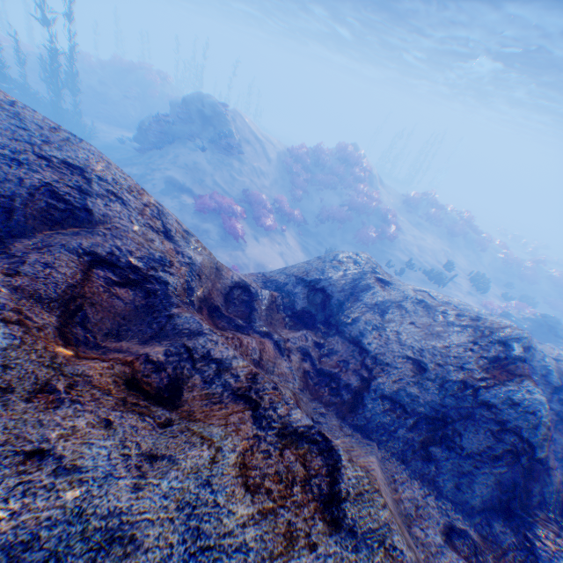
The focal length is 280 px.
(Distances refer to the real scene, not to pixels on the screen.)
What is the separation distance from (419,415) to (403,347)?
4.48 feet

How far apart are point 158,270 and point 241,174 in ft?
47.4

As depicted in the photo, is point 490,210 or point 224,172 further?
point 490,210

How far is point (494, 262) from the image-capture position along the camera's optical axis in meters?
22.2

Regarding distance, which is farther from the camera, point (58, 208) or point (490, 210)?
point (490, 210)

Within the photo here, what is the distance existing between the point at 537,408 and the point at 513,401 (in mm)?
243

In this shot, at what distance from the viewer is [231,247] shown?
43.0 ft

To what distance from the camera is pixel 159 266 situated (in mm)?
3436

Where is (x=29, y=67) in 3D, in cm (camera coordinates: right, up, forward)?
(-1954, 1661, 2183)

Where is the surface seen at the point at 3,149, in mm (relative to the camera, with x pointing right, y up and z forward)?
(-2840, 1355, 2881)

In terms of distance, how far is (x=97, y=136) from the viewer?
19.2 meters

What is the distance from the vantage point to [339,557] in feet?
5.93

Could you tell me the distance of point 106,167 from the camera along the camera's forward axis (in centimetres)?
360

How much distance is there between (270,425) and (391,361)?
3.18 meters

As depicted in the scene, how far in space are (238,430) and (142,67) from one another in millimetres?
33711

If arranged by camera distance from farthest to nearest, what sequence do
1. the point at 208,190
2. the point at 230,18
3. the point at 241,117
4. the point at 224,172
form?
the point at 230,18
the point at 241,117
the point at 224,172
the point at 208,190

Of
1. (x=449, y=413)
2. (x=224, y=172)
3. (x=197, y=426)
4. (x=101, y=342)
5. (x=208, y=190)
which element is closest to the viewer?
(x=197, y=426)

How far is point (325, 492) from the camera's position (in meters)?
2.17

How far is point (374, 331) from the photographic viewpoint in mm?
5742

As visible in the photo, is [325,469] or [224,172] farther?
[224,172]

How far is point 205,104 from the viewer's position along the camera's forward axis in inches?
645

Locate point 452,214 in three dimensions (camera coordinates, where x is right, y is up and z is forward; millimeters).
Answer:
(13932, 5480, 22922)

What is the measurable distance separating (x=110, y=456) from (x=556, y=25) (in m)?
23.1
